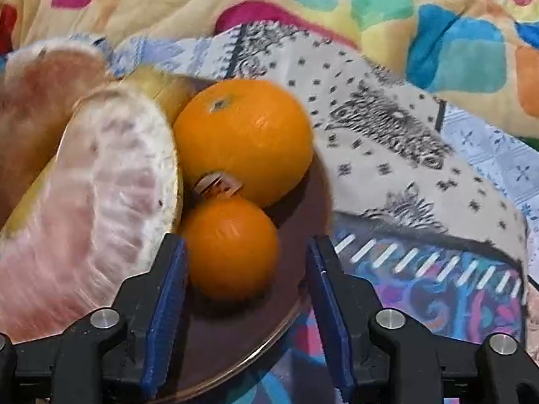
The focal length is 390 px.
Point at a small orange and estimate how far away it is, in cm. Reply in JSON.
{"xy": [231, 242], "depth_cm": 12.4}
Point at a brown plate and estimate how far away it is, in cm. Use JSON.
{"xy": [218, 343], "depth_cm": 11.9}
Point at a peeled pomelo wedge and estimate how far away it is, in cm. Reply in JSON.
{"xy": [104, 211], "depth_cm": 11.7}
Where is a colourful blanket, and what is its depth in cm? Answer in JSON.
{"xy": [526, 32], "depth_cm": 38.9}
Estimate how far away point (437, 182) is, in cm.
17.7
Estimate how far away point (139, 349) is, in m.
0.069
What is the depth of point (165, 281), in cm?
9.1
